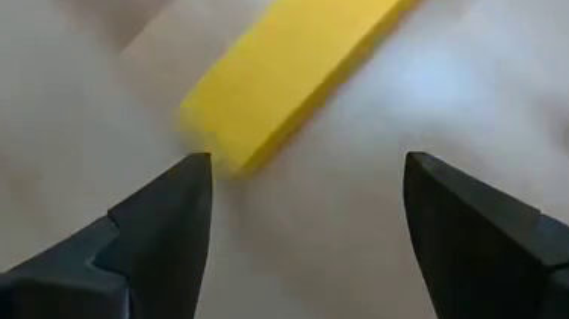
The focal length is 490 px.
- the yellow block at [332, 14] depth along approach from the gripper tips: 1.0 in
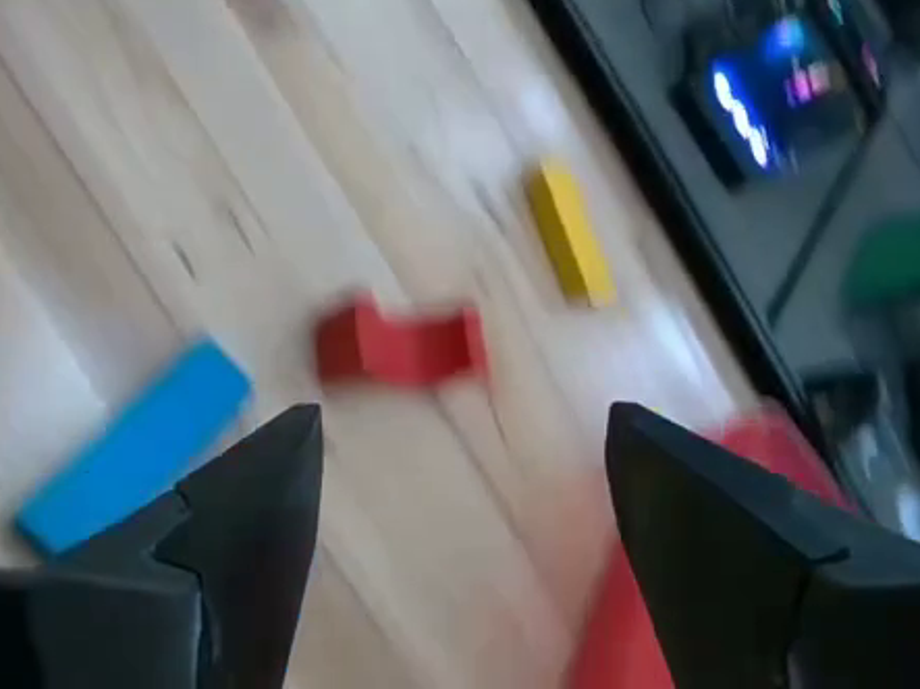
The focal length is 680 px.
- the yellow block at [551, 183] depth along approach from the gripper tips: 10.7 in
